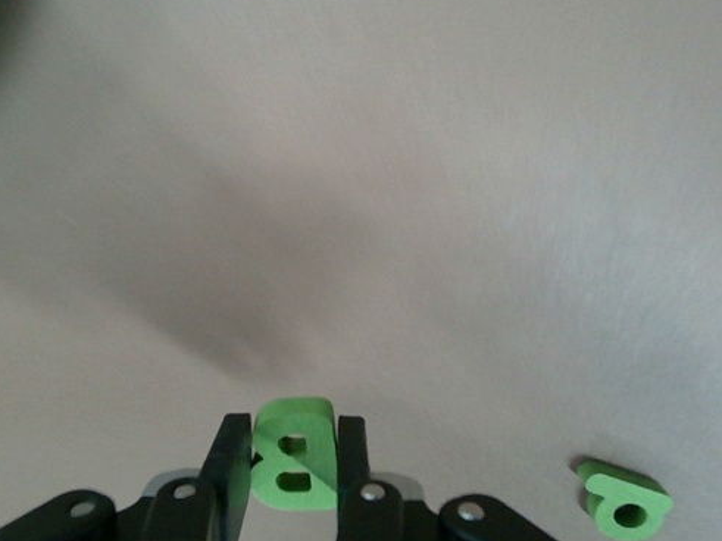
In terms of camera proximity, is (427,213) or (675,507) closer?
(427,213)

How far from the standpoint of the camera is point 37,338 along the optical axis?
196mm

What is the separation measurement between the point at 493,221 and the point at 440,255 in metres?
0.020

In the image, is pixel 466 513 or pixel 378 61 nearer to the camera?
pixel 466 513

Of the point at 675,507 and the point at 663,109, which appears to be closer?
the point at 663,109

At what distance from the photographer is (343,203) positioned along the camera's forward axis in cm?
18.0

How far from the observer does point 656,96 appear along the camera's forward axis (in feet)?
0.558

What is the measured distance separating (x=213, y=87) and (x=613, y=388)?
166mm

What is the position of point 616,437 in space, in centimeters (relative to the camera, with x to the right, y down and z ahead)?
(9.1, 5.9, 20.8)

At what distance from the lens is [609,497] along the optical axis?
0.209 m

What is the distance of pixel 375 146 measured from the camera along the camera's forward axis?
175 millimetres

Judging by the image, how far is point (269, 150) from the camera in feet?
0.574

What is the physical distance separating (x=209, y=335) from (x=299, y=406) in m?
0.057

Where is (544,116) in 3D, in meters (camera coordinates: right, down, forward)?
(0.055, -0.046, 0.172)

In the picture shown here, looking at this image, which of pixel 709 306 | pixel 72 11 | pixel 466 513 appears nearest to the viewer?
pixel 466 513

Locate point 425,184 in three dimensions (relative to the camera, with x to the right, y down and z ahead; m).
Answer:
(0.020, -0.027, 0.178)

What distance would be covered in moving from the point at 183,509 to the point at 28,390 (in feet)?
0.414

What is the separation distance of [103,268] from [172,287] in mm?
24

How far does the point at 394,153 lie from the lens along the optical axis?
0.175m

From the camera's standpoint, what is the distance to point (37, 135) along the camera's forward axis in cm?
17.3

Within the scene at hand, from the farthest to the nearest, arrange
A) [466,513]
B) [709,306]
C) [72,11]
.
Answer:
[709,306], [72,11], [466,513]

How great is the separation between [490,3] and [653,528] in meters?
0.190

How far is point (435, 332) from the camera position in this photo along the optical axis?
0.640ft
